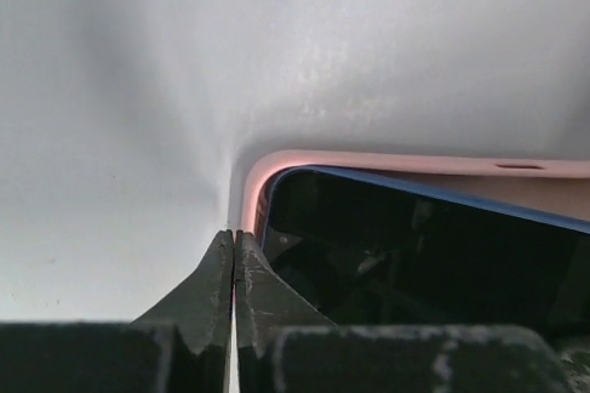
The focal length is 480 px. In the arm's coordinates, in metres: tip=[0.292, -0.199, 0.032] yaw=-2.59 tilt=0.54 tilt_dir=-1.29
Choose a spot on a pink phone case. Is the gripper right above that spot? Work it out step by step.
Pink phone case: at (584, 191)
Where the gripper would land: (222, 216)
Offset right in the image ≈ 0.139 m
Offset up in the image ≈ 0.003 m
Image right, in the arm's axes = (cos(yaw), sin(yaw)) = (cos(-2.59), sin(-2.59)) = (-0.852, -0.524)
Image up, in the arm's axes = (-sin(yaw), cos(yaw)) = (0.524, -0.852)
Move = offset right · image right + offset up · image up = 0.139 · (-0.852, -0.524) + 0.003 · (0.524, -0.852) = (-0.117, -0.075) m
New position = tip + move = (0.292, -0.199) + (-0.117, -0.075) = (0.175, -0.274) m
Distance to move = √((-0.117)² + (-0.075)²) = 0.139 m
Lined up (within 0.02 m)? 0.139 ≥ 0.02, so no
